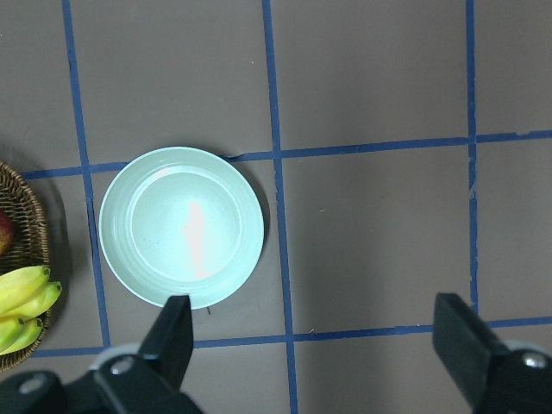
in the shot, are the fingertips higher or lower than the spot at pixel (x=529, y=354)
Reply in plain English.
In the shot, the fingertips appear higher than the spot at pixel (x=529, y=354).

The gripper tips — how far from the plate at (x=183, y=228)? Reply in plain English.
The plate at (x=183, y=228) lies roughly 0.368 meters from the fingertips.

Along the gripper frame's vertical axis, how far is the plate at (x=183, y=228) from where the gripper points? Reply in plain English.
In gripper coordinates, the vertical correction needed to align with the plate at (x=183, y=228) is 0.060 meters down.

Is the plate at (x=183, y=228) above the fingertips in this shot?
Yes.

